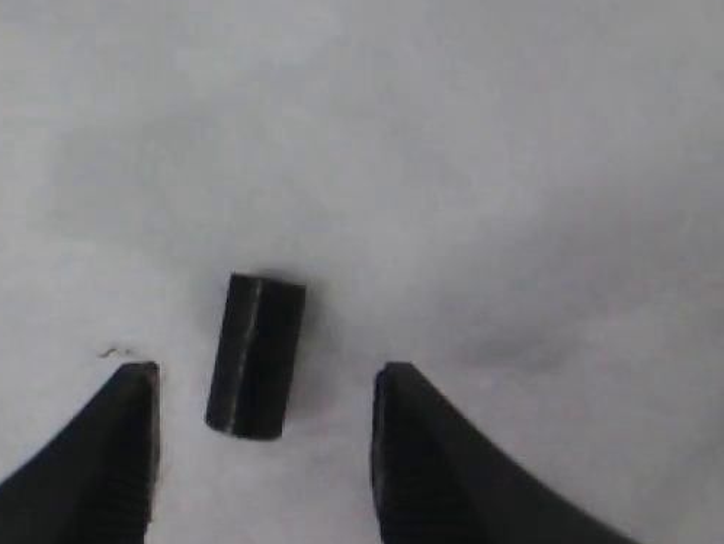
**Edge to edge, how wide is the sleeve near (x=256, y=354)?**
It's about 1.8 cm across.

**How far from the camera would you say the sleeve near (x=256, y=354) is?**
The sleeve near (x=256, y=354) sits about 15.8 cm away.

